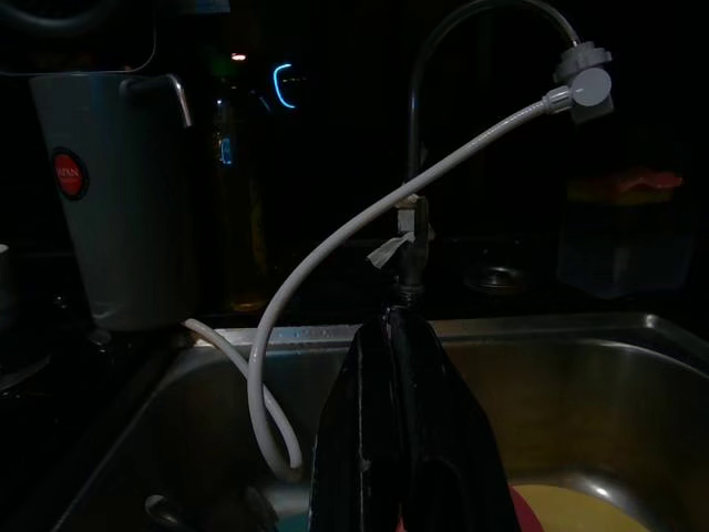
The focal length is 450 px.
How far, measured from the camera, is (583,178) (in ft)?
1.645

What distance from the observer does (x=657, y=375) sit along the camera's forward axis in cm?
43.9

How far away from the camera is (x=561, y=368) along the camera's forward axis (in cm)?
47.1

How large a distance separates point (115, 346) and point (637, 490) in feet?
1.760

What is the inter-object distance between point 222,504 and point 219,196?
0.316 m

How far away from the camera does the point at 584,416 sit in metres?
0.477

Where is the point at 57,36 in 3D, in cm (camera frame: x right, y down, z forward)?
(-24.8, -18.6, 37.8)

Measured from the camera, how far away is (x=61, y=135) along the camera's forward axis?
1.291ft

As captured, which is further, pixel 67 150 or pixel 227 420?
pixel 227 420

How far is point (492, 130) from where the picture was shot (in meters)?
0.373

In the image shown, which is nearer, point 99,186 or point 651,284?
point 99,186

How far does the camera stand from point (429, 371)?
0.078 m

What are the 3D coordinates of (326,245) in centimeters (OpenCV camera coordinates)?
(-2.2, -1.1, 37.2)

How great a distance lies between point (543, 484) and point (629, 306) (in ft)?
0.719

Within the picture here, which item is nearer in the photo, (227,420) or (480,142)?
(480,142)

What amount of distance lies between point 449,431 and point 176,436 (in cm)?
40.8

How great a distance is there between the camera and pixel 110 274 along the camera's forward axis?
42.8 centimetres

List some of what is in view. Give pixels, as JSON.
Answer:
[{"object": "tap", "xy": [414, 166]}]
